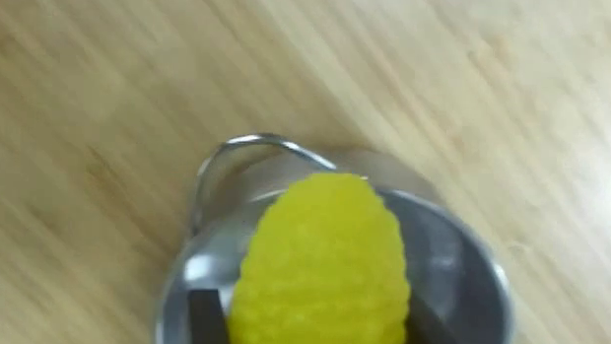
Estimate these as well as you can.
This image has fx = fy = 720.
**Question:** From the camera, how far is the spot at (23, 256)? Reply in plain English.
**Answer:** From where the picture was taken, the spot at (23, 256) is about 29.9 cm away.

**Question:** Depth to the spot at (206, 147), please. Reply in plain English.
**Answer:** The spot at (206, 147) is at a depth of 28.3 cm.

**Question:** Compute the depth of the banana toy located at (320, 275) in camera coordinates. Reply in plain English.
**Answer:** The banana toy located at (320, 275) appears at a camera distance of 14.4 cm.

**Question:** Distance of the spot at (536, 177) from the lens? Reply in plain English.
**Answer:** Measured from the camera, the spot at (536, 177) is 29.2 cm away.

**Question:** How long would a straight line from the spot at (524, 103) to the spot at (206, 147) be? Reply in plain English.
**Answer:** Straight-line distance, the spot at (524, 103) to the spot at (206, 147): 11.7 cm.

